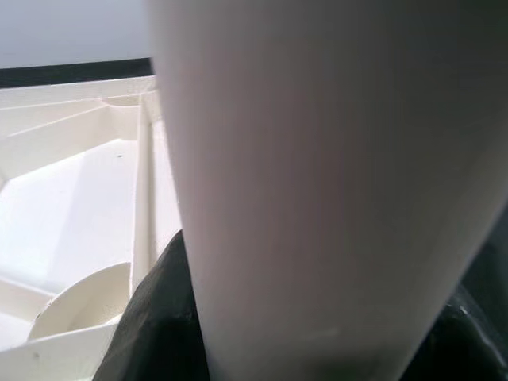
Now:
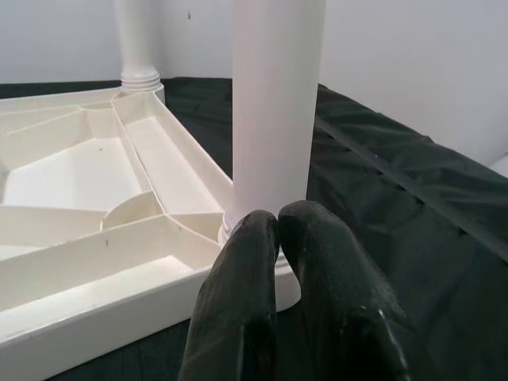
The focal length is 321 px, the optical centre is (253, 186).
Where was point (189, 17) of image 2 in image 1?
out of view
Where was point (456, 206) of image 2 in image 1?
out of view
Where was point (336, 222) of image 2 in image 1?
on the gripper
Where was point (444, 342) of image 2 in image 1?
out of view
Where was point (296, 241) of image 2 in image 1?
on the gripper
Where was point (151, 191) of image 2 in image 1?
moved
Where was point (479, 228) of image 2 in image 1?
out of view
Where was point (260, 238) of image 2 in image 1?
on the gripper
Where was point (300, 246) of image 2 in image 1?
on the gripper
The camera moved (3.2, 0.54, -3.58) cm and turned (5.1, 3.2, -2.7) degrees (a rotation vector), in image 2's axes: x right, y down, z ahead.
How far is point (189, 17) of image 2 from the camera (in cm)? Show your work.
Same point in image 1: out of view, so can't triangulate
Depth ≈ 46.8 cm
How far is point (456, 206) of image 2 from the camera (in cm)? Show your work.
Same point in image 1: out of view, so can't triangulate
Depth ≈ 25.2 cm
